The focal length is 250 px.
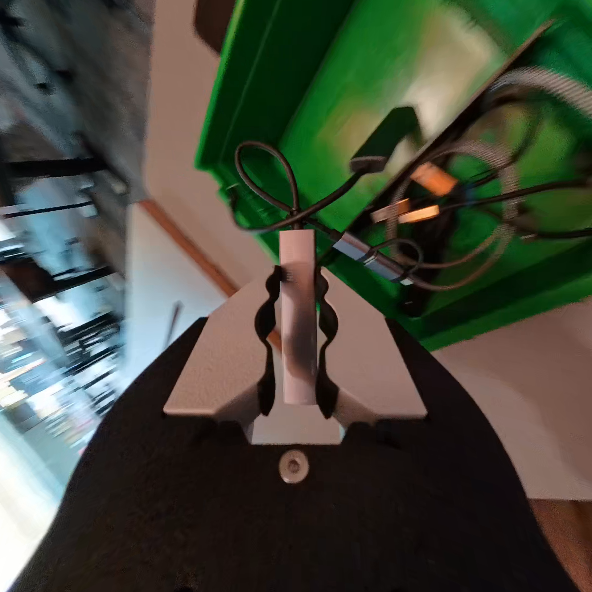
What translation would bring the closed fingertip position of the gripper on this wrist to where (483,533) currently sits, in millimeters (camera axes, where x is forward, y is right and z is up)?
(-111, 32, -54)

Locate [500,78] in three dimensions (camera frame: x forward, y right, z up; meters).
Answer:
(0.127, 0.105, 0.111)

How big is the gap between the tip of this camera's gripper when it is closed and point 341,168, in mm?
172

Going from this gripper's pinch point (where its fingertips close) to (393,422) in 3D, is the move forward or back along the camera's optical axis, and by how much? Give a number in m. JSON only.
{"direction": "back", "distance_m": 0.090}

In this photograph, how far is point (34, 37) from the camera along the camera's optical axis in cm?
157.1

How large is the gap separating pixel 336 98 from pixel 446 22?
0.299ft

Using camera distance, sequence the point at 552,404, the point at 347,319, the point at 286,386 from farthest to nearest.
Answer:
1. the point at 552,404
2. the point at 286,386
3. the point at 347,319

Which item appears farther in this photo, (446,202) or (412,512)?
(446,202)

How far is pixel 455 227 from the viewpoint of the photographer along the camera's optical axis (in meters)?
0.226

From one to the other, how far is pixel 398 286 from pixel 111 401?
5.788 metres

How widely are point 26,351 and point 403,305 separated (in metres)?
4.717

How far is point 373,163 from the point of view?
0.502 ft

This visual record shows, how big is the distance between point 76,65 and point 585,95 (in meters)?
2.385

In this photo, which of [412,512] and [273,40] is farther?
[273,40]

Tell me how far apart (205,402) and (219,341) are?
0.076ft

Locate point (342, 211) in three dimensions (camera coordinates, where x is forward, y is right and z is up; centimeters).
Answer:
(28.5, 5.3, 9.7)

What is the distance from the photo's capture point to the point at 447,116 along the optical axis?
0.203 meters

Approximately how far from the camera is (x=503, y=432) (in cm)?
30.3

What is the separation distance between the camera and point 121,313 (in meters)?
3.205

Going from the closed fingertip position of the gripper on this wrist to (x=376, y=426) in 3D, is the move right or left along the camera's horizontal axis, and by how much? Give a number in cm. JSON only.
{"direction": "right", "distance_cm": 2.0}

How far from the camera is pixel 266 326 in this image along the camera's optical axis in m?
0.103

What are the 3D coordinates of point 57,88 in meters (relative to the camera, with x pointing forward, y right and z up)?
(1.697, -1.632, 1.421)

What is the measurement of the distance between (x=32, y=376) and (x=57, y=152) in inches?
161.13

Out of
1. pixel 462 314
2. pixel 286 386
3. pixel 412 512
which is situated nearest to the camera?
pixel 412 512

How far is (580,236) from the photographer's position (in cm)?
18.2

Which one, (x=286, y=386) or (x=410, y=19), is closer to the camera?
(x=286, y=386)

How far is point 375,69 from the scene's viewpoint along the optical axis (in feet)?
0.702
